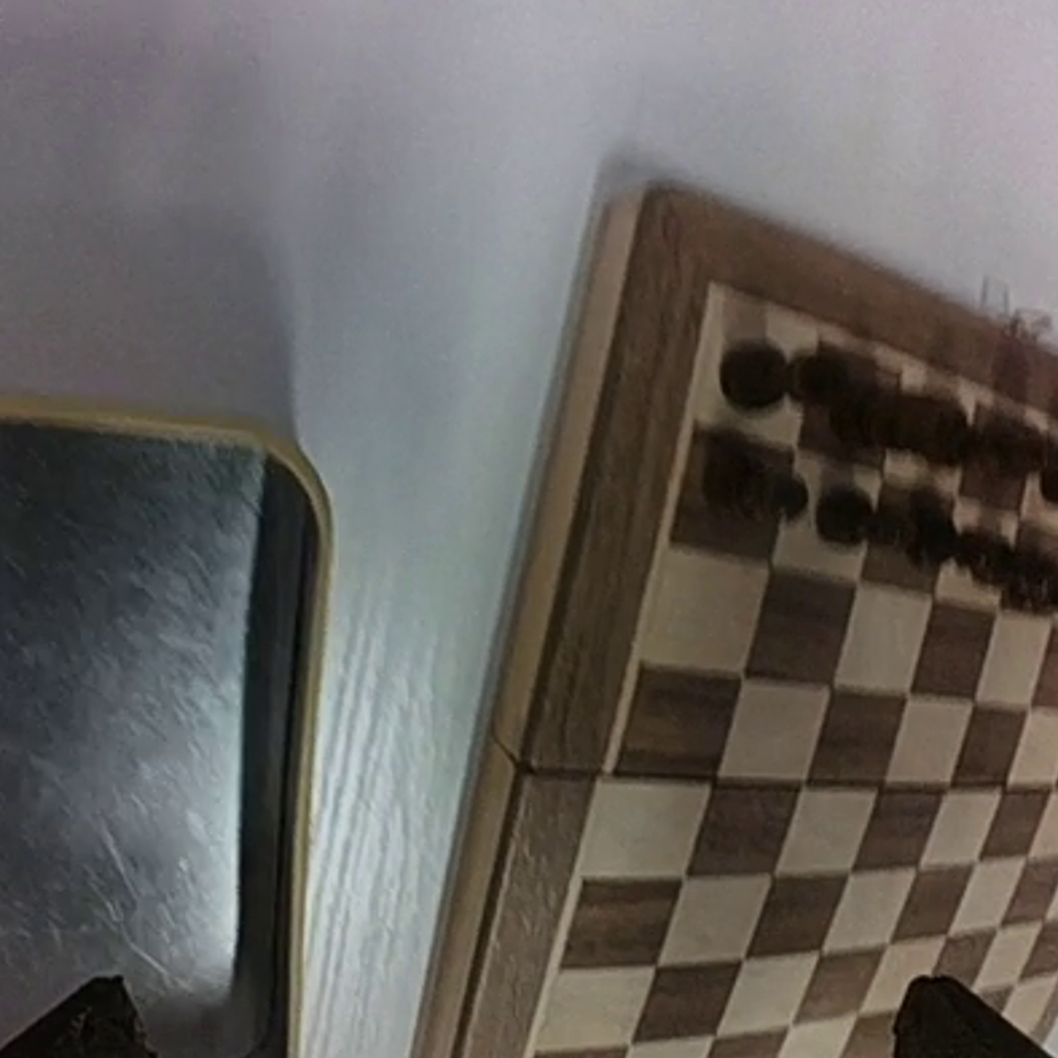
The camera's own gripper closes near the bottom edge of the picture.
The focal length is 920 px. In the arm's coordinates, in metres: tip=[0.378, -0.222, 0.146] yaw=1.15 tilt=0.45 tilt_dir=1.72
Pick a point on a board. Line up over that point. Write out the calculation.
Board: at (796, 777)
Going straight down, the gripper lands at: (314, 681)
Error right in the image ≈ 0.125 m
Error up in the image ≈ -0.034 m
Image right, in the arm's axes = (cos(yaw), sin(yaw)) = (cos(1.15), sin(1.15)) = (0.408, 0.913)
Image up, in the arm's axes = (-sin(yaw), cos(yaw)) = (-0.913, 0.408)
Move = error right × image right + error up × image up = 0.125 × (0.408, 0.913) + (-0.034) × (-0.913, 0.408) = (0.082, 0.100) m
Goal = tip + move = (0.378, -0.222) + (0.082, 0.100) = (0.460, -0.122) m
Distance to move = √(0.082² + 0.100²) = 0.129 m
Already lined up (within 0.02 m)? 0.129 ≥ 0.02, so no
